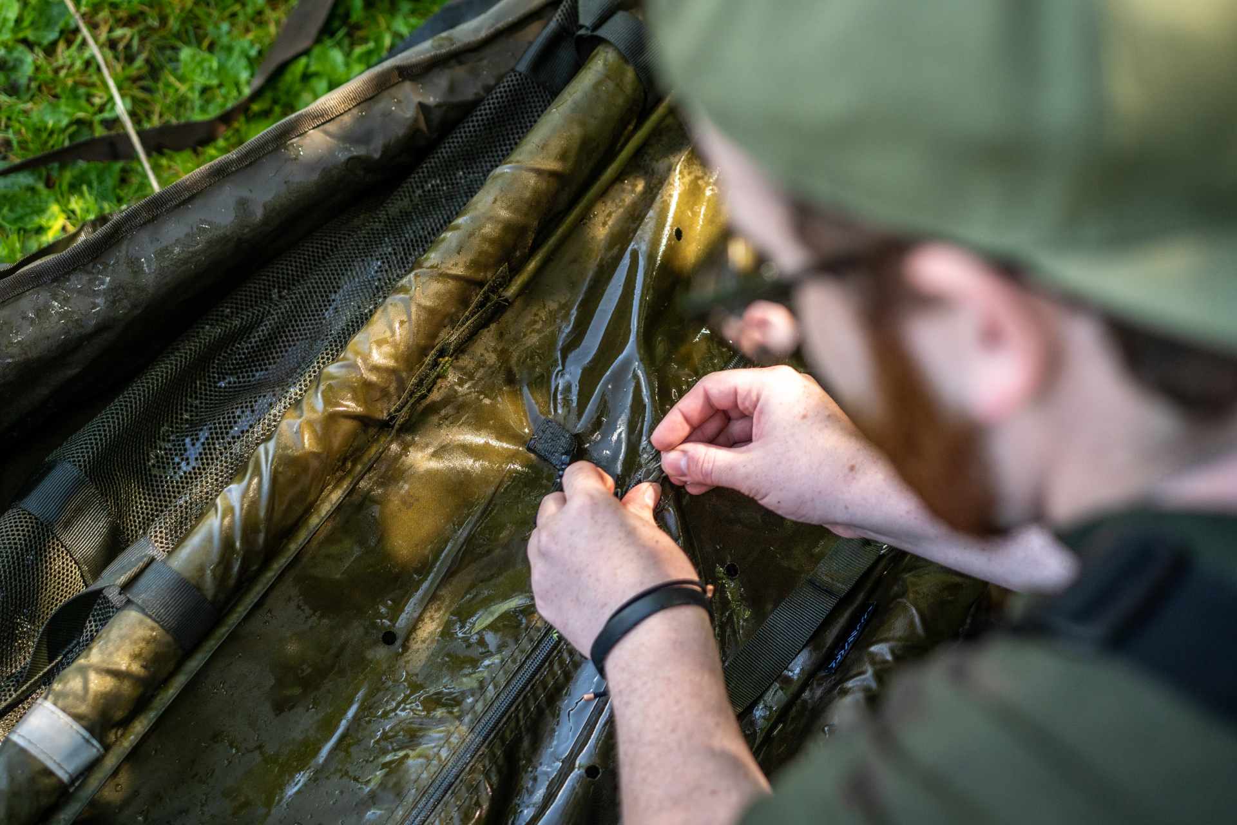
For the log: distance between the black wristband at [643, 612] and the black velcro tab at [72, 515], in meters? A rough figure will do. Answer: 0.40m
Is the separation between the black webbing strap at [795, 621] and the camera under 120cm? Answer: yes
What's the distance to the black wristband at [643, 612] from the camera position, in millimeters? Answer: 541mm
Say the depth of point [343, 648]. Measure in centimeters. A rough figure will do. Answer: 65cm
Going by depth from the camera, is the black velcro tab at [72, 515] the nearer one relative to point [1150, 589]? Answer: no
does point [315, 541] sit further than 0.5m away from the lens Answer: yes
